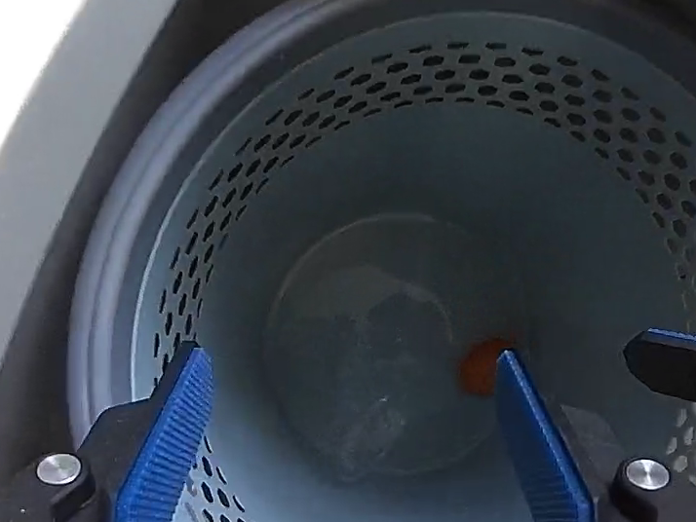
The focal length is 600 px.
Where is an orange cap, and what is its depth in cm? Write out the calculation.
Pixel: (478, 365)
Endpoints: (468, 394), (493, 338)
Apparent size = sqrt((493 - 468)**2 + (394 - 338)**2) = 61 px
Actual size ~ 4.1 cm
Distance from the camera = focal length * actual size / apparent size = 600 * 4.1 / 61 = 40.3 cm
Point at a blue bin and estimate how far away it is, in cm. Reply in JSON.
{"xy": [549, 96], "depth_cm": 24.6}
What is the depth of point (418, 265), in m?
0.394
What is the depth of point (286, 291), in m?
0.381
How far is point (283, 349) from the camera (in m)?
0.373
